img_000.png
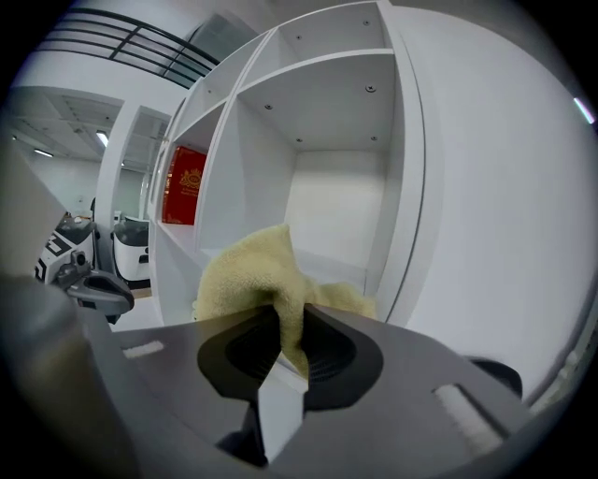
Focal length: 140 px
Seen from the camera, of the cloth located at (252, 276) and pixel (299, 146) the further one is pixel (299, 146).
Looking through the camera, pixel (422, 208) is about 78 mm away.
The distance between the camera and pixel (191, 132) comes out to 314 mm.
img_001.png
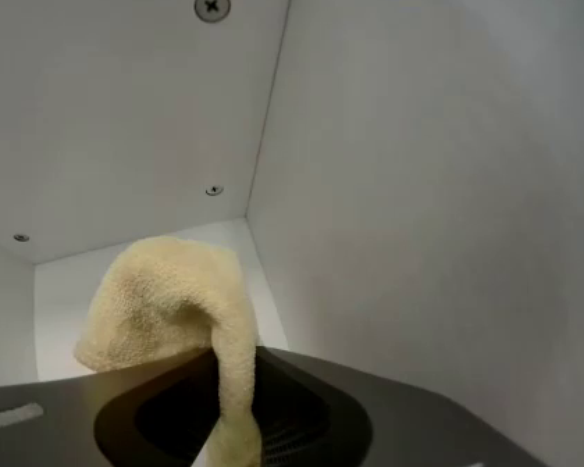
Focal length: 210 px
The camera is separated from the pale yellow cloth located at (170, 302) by 74 mm.
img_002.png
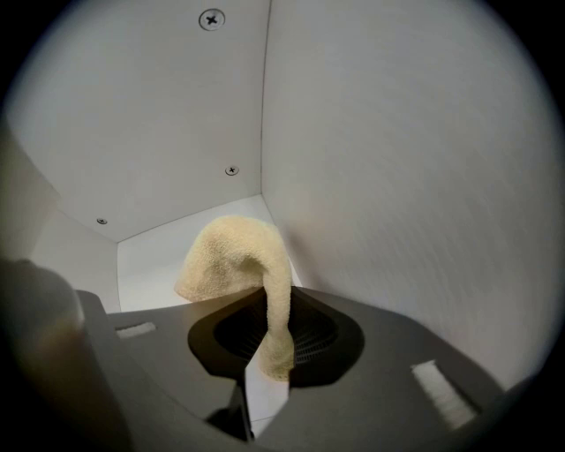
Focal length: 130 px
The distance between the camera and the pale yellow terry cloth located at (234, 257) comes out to 83 mm.
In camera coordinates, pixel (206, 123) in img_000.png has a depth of 273 mm.
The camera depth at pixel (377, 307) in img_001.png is 78 mm.
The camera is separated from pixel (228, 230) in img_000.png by 260 mm.
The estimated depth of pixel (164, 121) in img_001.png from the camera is 93 mm.
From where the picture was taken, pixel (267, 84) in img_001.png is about 102 mm away.
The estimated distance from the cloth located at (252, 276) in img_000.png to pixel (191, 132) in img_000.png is 514 mm.
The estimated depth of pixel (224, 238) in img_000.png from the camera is 256 mm.
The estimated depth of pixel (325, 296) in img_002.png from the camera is 81 mm.
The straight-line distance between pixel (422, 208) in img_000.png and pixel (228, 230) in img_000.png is 287 mm.
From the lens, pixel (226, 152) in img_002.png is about 113 mm away.
